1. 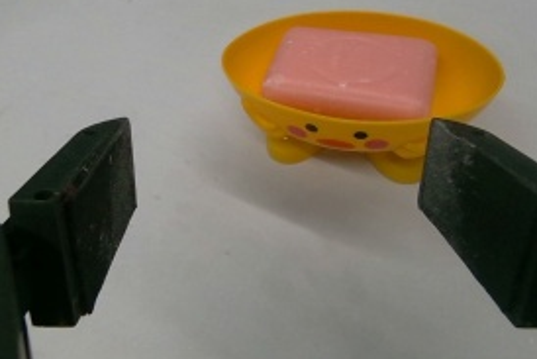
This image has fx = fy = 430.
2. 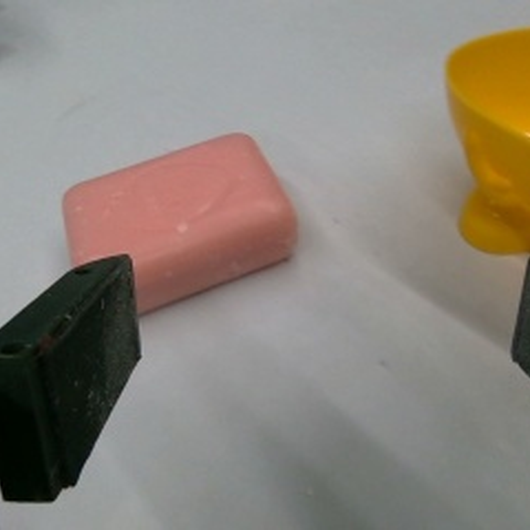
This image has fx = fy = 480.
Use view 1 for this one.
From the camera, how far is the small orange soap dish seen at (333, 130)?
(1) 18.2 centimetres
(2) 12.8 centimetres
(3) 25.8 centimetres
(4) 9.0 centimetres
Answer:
1
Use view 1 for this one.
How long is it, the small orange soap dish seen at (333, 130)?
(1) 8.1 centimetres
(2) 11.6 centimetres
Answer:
2
